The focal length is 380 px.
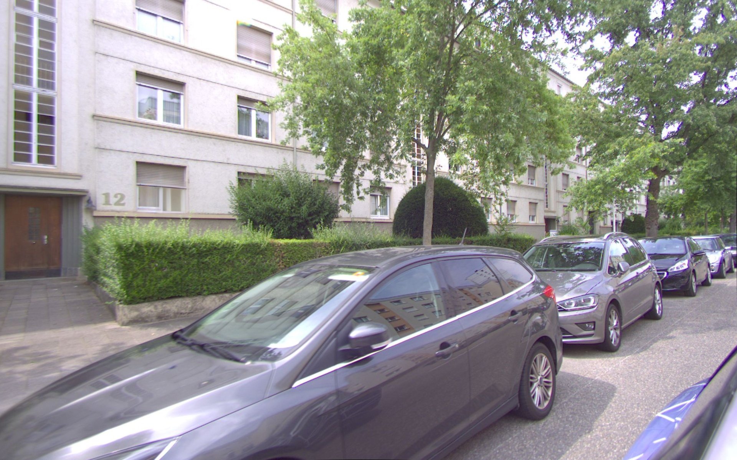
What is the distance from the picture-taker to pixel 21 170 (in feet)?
36.6

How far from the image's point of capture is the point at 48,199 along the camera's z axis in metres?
11.9

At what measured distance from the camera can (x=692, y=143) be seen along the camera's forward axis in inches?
1004

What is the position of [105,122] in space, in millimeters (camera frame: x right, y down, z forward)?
(-8436, -3247, 12447)

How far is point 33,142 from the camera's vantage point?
11.6 m

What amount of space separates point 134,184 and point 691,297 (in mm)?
16184

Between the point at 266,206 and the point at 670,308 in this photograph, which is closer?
the point at 670,308

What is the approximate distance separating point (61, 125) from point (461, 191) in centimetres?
1403

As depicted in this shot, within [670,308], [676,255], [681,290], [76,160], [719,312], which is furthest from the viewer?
[76,160]

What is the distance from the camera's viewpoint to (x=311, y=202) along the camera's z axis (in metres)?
11.3

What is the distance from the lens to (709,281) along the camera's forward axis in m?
10.9

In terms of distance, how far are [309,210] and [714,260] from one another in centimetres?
1321

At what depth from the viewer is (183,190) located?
1418 centimetres

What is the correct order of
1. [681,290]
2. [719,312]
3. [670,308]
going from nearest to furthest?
[719,312]
[670,308]
[681,290]

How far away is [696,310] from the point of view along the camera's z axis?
289 inches

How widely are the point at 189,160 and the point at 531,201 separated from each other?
2645 centimetres

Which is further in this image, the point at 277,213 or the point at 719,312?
the point at 277,213

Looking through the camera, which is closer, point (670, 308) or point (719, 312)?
point (719, 312)

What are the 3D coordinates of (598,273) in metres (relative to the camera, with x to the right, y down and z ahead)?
(3.26, 0.64, 5.30)

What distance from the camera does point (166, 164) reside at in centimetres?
1380

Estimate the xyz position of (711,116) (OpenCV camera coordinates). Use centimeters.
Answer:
(1903, -576, 2083)

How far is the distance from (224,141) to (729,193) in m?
49.1

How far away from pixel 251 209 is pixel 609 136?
2731cm
